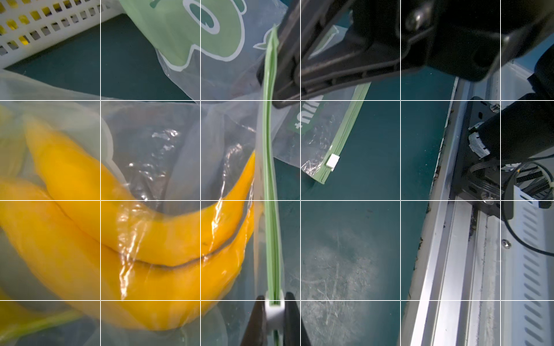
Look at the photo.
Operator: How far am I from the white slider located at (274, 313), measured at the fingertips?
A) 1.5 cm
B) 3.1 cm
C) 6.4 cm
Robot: A
